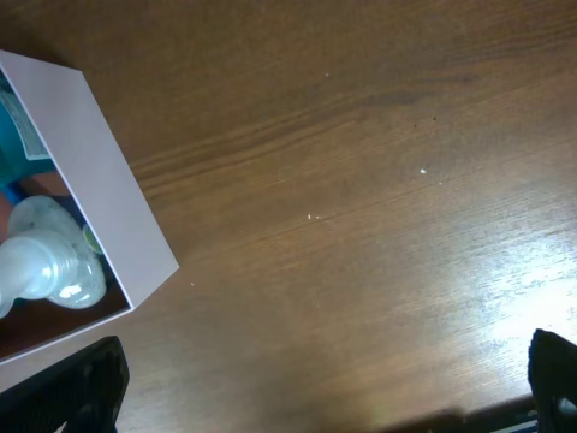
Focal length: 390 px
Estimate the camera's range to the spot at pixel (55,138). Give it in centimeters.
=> I'd estimate 27.4 cm.
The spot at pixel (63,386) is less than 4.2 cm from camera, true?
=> No.
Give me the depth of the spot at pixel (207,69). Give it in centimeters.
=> 33.5 cm or so.
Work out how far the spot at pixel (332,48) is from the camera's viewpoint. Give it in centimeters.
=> It's about 32.3 cm away.
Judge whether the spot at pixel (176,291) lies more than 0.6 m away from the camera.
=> No.
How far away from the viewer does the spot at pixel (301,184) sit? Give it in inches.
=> Looks like 13.7 in.
